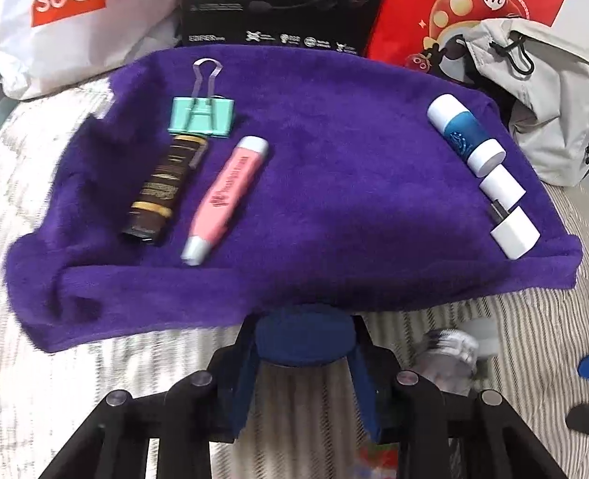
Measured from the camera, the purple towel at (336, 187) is 17.5 centimetres away.
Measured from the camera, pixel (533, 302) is 15.9 centimetres away.
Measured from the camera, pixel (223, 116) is 17.8 centimetres away.
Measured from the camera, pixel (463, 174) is 20.8 centimetres away.
